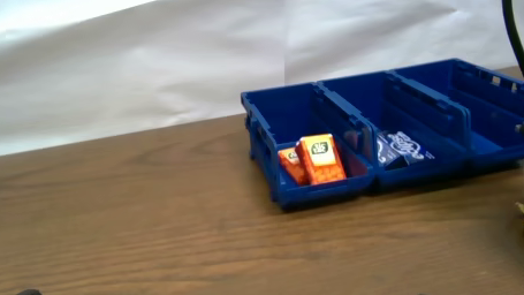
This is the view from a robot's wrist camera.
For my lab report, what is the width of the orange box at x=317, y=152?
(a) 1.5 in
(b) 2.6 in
a
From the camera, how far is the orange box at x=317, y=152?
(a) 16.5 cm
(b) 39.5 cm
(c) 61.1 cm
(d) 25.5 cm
b
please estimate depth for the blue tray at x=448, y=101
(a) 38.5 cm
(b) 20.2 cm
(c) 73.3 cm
a
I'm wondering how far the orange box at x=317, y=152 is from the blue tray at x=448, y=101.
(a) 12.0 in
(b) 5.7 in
b
